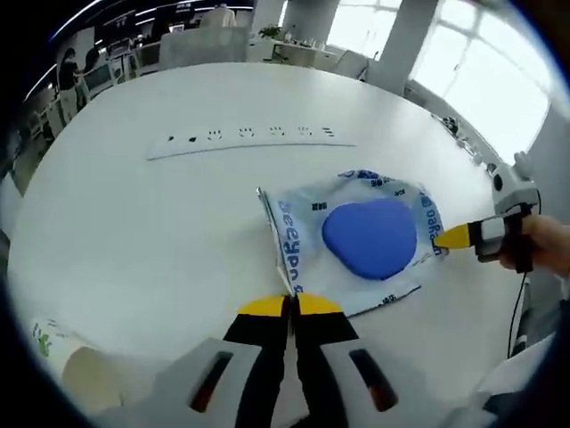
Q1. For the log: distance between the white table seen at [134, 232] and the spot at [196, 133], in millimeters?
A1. 151 mm

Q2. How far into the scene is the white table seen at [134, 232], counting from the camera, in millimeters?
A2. 119 mm

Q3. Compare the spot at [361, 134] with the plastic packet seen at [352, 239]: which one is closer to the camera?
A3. the plastic packet seen at [352, 239]

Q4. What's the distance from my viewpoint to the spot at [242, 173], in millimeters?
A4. 182 mm

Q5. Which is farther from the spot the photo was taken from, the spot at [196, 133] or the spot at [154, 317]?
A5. the spot at [196, 133]

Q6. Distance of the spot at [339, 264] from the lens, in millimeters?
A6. 135 mm

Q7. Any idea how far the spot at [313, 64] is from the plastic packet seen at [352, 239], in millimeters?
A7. 3154 mm

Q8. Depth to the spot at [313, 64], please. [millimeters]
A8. 2265 mm

